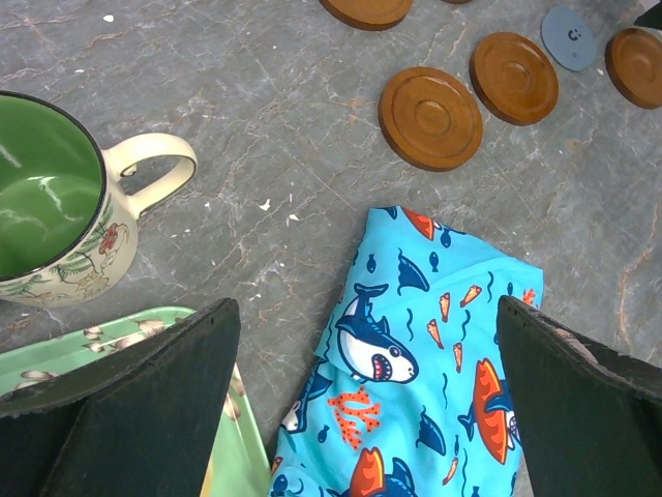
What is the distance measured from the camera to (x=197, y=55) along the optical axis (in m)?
0.399

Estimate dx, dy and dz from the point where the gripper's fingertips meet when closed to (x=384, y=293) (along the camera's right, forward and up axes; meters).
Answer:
(0.030, 0.191, -0.015)

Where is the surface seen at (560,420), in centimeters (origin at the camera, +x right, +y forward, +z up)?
(5.0, 9.4, -3.8)

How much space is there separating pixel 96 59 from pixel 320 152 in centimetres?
19.3

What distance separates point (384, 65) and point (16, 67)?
307 millimetres

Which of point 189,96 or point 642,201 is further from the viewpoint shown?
point 642,201

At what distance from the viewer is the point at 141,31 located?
39.2cm

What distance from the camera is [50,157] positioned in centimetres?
30.8

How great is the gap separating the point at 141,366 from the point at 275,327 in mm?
271

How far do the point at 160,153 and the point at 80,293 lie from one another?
0.107 m

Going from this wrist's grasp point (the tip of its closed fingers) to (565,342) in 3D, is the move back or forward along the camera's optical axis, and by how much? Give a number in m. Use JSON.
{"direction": "back", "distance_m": 0.053}

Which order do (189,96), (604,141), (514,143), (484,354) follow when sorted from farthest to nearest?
(604,141), (514,143), (189,96), (484,354)

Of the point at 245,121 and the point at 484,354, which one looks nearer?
the point at 484,354

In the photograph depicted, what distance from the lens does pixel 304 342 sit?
1.187 ft

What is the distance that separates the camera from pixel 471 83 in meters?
0.467

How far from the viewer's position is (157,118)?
0.377 meters

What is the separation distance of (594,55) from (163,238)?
53.7 cm

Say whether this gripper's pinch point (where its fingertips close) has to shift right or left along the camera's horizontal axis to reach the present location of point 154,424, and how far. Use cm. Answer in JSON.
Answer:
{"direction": "left", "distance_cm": 4.7}

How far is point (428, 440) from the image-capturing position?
0.322m

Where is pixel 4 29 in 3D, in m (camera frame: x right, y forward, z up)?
(-0.250, 0.365, 0.168)

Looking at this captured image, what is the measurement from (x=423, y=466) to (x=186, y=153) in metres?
0.275

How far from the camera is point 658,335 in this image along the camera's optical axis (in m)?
0.449

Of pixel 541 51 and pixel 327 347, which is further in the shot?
pixel 541 51

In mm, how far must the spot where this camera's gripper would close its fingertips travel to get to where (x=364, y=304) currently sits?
190

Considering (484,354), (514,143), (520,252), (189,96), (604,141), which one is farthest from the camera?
(604,141)

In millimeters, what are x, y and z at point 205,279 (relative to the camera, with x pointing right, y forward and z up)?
(-96, 356, -24)

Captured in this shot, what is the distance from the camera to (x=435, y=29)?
1.548ft
